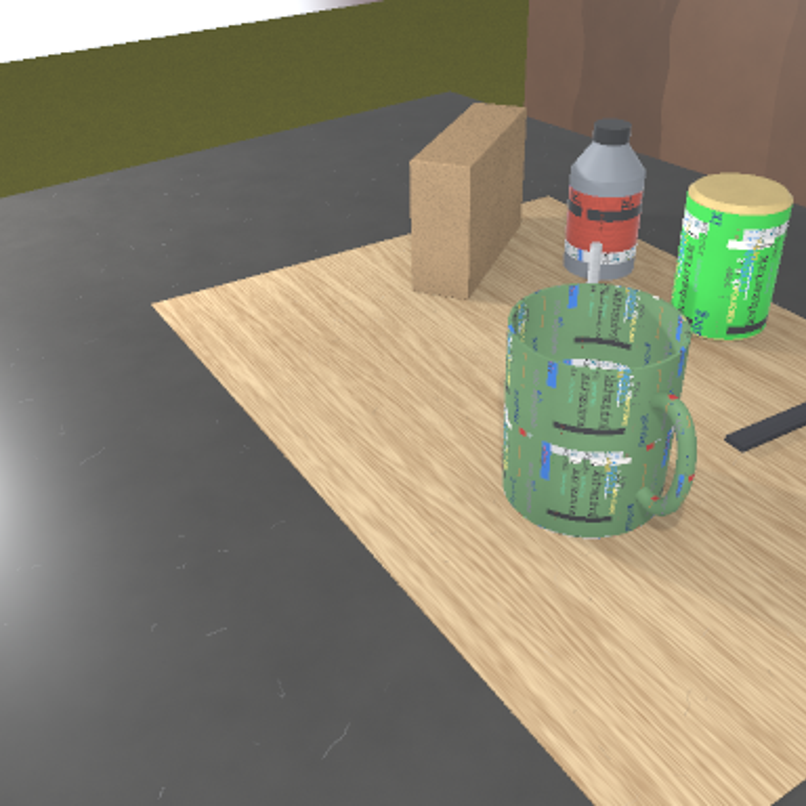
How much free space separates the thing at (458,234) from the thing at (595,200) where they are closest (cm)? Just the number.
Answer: 5.7
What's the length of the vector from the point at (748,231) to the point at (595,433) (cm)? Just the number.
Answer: 25.8
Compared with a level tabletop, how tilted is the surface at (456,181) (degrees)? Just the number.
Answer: 90
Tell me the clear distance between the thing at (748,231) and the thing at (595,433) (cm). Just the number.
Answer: 15.9
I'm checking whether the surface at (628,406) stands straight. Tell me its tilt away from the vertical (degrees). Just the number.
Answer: 0
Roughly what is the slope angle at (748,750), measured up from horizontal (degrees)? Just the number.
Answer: 0
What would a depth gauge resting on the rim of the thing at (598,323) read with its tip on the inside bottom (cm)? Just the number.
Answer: 10.7
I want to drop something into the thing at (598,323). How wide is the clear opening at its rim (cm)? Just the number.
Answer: 9.5
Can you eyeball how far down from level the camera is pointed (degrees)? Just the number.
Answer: 34
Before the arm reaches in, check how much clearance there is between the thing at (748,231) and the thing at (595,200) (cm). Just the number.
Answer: 6.3
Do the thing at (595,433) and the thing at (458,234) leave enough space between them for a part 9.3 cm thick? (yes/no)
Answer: yes
